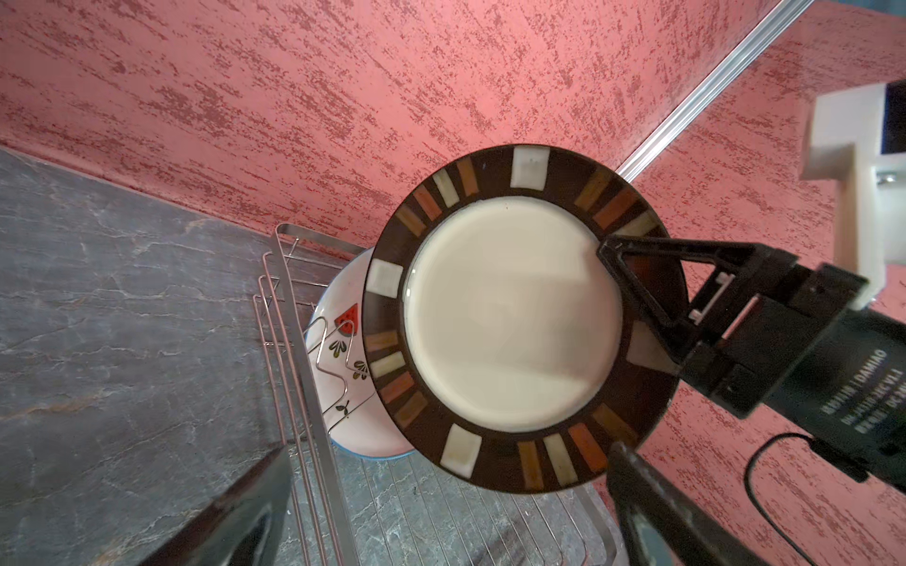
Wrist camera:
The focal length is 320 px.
sideways and up-down gripper shift to the dish rack at (375, 511) ... left 7 centimetres; down 24 centimetres
claw tip to the small plate at (363, 429) distance ... 24 centimetres
forward reach from fingertips to the dish rack at (375, 511) ... 12 centimetres
